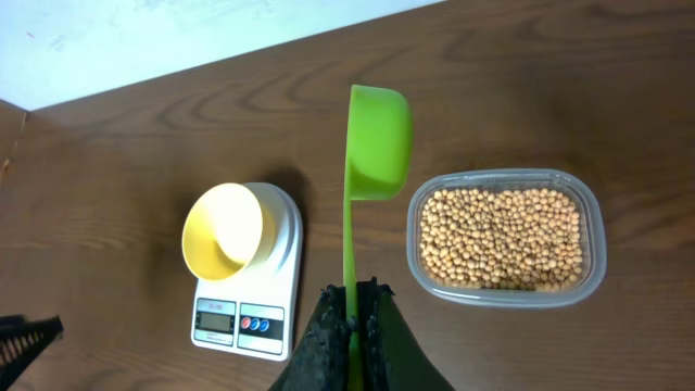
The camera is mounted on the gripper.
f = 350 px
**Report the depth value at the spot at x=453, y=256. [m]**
Approx. 0.326 metres.

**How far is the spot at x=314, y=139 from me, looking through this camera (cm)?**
Approx. 51.1 centimetres.

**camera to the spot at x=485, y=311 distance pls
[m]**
Approx. 0.359 metres.

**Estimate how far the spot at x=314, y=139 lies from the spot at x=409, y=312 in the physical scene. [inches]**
Approx. 10.6 inches.

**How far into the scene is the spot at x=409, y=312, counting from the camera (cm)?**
Approx. 38.9 centimetres.

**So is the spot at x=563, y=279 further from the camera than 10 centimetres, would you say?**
Yes.

